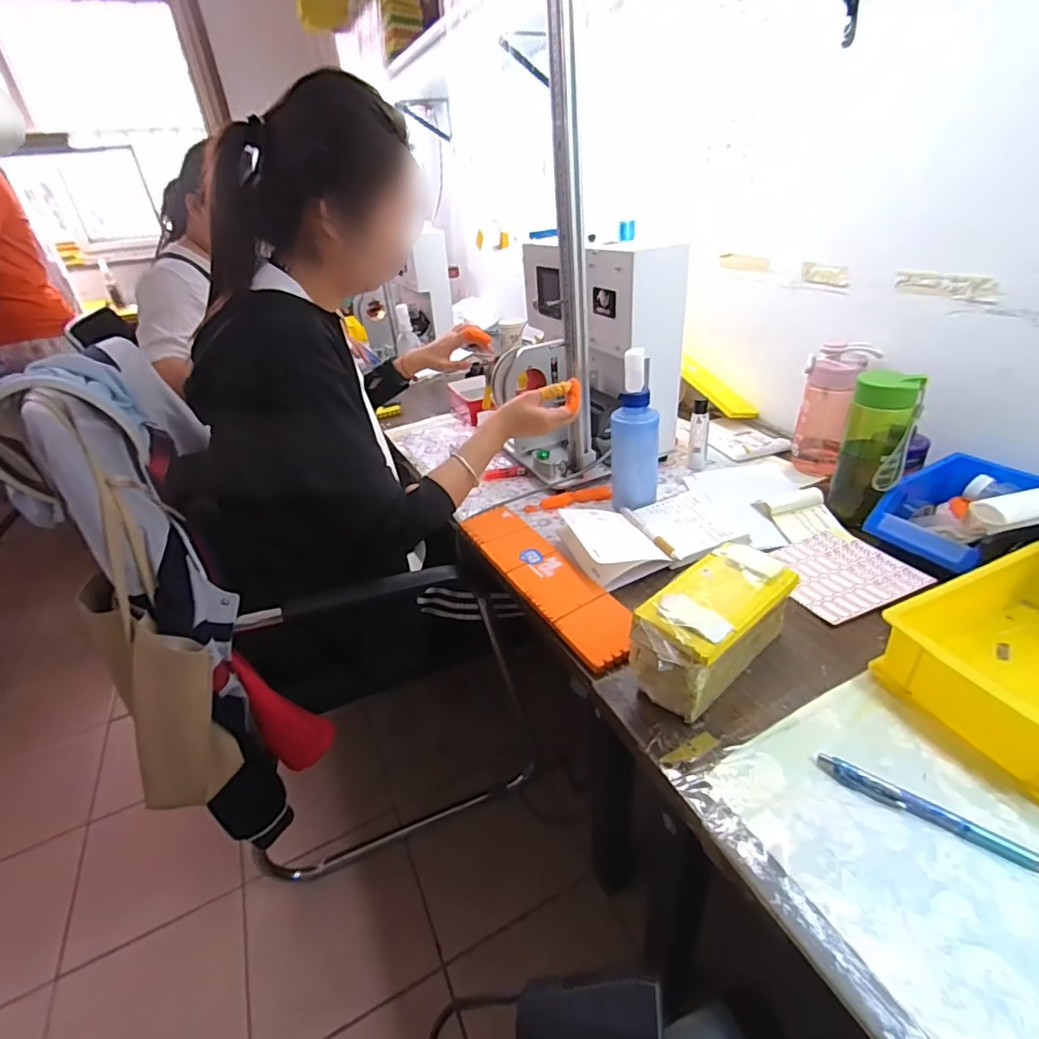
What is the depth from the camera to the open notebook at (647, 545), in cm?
71.3
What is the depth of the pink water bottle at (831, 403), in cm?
81.3
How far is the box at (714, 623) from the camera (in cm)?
51.1
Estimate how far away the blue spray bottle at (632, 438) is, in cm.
74.2
